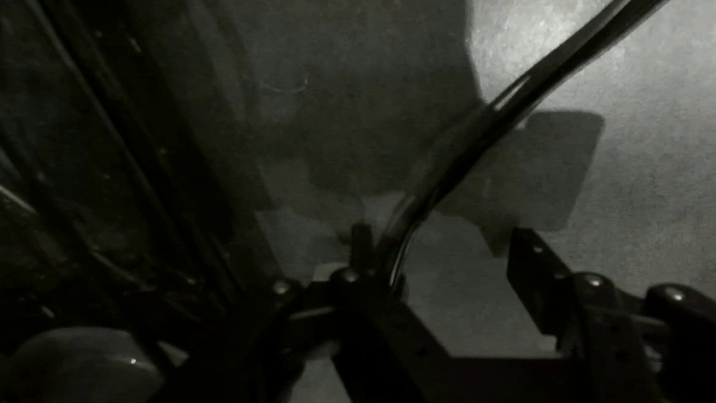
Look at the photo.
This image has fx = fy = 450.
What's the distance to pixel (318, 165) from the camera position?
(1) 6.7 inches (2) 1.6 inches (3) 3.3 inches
(1)

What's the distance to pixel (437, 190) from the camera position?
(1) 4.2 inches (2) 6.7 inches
(2)

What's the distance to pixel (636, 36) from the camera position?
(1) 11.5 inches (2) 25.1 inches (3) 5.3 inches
(3)

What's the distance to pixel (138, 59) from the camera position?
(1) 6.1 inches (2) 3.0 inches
(1)

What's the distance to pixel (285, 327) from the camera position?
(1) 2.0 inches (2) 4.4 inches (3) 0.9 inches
(2)

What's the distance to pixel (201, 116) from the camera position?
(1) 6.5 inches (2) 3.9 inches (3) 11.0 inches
(1)

